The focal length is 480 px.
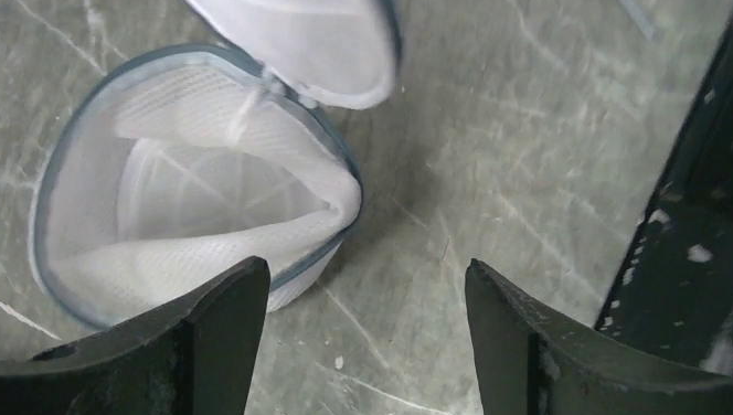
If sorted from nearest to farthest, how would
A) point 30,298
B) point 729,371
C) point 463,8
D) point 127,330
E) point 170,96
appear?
1. point 127,330
2. point 170,96
3. point 729,371
4. point 463,8
5. point 30,298

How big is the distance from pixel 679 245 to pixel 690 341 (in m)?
0.057

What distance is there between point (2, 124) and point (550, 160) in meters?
0.424

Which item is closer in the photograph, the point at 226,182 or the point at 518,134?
the point at 518,134

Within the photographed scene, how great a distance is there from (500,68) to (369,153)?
105mm

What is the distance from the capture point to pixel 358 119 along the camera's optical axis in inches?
13.12

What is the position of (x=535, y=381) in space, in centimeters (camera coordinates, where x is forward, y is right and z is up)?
(7.9, 2.9, -2.9)

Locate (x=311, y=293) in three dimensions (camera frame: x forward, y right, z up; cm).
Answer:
(32.5, -3.7, -5.8)

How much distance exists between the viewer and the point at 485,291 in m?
0.118

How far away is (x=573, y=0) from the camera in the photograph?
1.029ft

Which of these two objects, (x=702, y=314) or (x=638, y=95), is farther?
(x=638, y=95)

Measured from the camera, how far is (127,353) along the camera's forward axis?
0.076 metres

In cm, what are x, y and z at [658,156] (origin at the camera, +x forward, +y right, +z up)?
(29.1, 18.4, 3.2)

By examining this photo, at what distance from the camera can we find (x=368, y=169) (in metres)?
0.328

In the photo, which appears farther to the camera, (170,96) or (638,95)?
(638,95)

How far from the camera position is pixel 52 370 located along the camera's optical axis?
0.212ft

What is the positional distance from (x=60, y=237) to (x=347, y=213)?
0.154 meters

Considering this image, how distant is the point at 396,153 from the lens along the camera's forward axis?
32.5 cm

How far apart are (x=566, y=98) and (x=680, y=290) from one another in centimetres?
13.8

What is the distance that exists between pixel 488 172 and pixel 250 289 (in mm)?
217

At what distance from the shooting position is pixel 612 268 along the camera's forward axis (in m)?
0.288

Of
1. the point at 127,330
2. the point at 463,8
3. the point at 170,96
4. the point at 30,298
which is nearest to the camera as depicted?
the point at 127,330

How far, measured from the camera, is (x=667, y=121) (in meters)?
0.292
